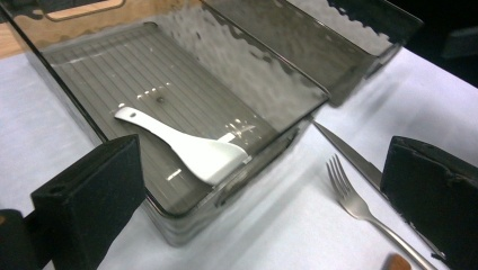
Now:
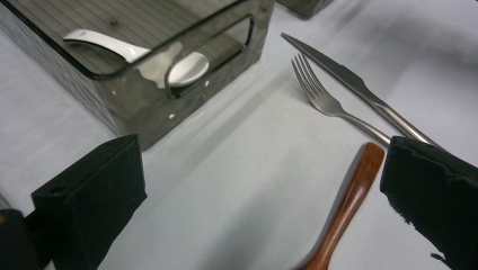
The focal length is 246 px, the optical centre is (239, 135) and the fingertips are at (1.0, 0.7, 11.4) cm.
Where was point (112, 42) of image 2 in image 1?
[160, 127]
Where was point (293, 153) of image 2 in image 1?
[323, 260]
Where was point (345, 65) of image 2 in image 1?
[372, 163]
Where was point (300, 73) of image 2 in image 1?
[332, 173]
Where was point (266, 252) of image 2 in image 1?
out of view
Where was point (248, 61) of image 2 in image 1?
[284, 154]
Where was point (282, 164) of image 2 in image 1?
out of view
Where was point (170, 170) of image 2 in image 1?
[206, 269]
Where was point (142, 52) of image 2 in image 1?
[189, 140]
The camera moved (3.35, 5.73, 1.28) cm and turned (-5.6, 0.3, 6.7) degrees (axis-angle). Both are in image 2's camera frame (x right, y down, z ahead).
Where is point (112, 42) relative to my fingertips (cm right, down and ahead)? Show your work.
Match in image 1: (160, 127)
Lens distortion: small
Corrected for the turn = (160, 127) rotated by (5.6, -0.3, -6.7) degrees = (156, 112)
Shift in y = 112 - 42 = 70 px
Pixels from centre = 112 - 135 = -23 px
Depth = (focal length · move down - pixels from centre · move ahead) / shift = (246 · 5.73 - (-23) · 1.28) / 70 = (1409.58 - (-29.44)) / 70 = 1439.02 / 70 = 20.6 cm
Right of the camera ≈ -10.8 cm
Down from the camera ≈ -7.9 cm
From the fingertips = (right, down, depth) - fingertips = (-10.8, -7.9, 20.6) - (1.0, 0.7, 11.4) = (-11.8, -8.6, 9.2) cm
Would closing now pinch that exact spot? no
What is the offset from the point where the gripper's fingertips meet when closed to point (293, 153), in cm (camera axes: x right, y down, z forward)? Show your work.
Match in image 1: (323, 260)
Lens distortion: small
Corrected for the turn = (323, 260) rotated by (5.6, -0.3, -6.7) degrees = (330, 221)
Shift in y = 221 - 153 = 68 px
Pixels from centre = 221 - 135 = 86 px
Depth = (focal length · move down - pixels from centre · move ahead) / shift = (246 · 5.73 - 86 · 1.28) / 68 = (1409.58 - 110.08) / 68 = 1299.5 / 68 = 19.1 cm
Right of the camera = (x - centre x) · depth / focal length = (293 - 239) · 19.1 / 246 = 4.2 cm
Down from the camera = (y - centre y) · depth / focal length = (153 - 135) · 19.1 / 246 = 1.4 cm
From the fingertips = (right, down, depth) - fingertips = (4.2, 1.4, 19.1) - (1.0, 0.7, 11.4) = (3.2, 0.7, 7.7) cm
Would closing now pinch that exact spot? no
